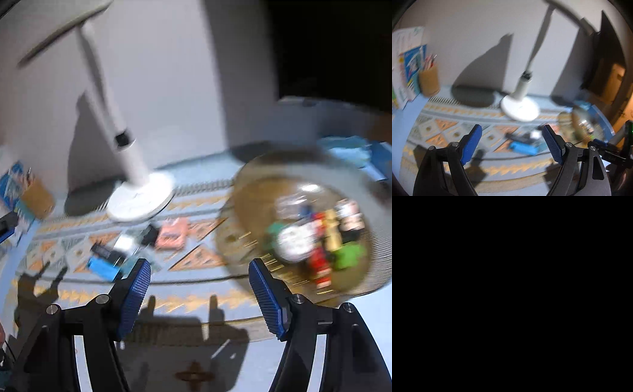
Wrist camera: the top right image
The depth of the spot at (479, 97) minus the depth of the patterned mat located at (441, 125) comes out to 15.1 cm.
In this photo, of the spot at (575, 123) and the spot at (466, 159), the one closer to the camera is the spot at (466, 159).
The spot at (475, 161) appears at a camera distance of 17.2 cm.
